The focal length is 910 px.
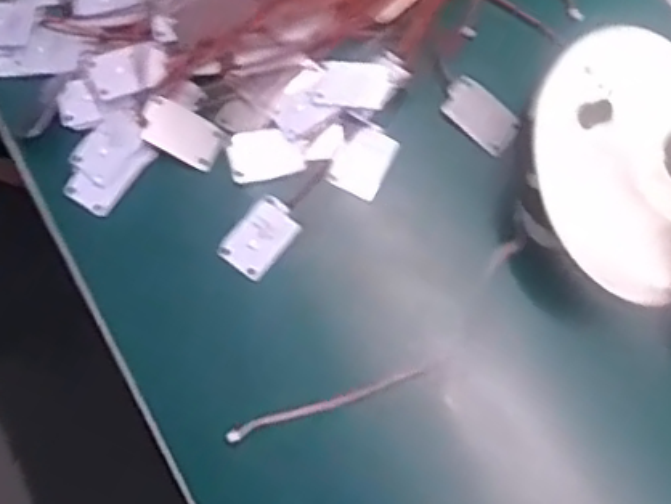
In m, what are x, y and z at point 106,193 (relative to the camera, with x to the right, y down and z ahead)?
(-0.116, -0.030, 0.463)

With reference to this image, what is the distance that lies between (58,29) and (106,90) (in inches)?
2.13

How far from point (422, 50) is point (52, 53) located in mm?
196

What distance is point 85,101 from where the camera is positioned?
1.551 ft

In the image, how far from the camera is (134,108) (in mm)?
464

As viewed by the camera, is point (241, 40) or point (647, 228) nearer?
point (647, 228)

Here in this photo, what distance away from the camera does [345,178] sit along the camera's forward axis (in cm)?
46.7

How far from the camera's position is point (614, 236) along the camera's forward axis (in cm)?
40.0

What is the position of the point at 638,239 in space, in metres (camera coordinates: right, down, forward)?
(0.135, -0.005, 0.402)

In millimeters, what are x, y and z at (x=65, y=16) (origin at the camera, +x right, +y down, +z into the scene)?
(-143, -125, 486)

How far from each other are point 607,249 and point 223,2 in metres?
0.23

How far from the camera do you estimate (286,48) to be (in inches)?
18.76

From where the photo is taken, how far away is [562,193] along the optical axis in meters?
0.39

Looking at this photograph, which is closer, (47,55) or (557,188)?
(557,188)

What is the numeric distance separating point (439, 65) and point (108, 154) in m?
0.18

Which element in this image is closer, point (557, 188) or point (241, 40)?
point (557, 188)

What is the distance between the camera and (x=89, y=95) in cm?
47.3

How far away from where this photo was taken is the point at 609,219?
399 millimetres

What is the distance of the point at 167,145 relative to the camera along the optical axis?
462 mm

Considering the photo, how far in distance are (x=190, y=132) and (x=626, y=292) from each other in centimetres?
22.8

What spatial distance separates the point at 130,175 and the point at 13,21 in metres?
0.11
